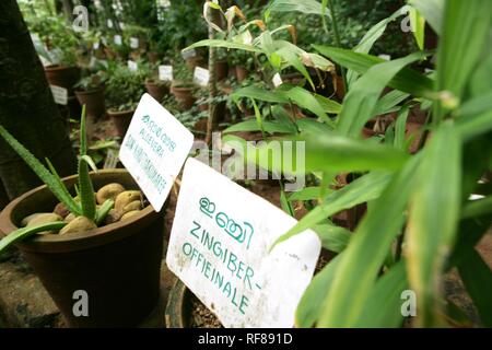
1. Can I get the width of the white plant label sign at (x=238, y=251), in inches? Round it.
7in
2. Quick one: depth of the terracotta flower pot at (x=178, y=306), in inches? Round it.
31in
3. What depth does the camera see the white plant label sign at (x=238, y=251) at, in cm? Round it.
71cm
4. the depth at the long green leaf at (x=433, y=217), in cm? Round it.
44cm
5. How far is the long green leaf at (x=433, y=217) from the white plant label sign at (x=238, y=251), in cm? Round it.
33cm
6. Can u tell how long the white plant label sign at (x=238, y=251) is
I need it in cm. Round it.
26cm
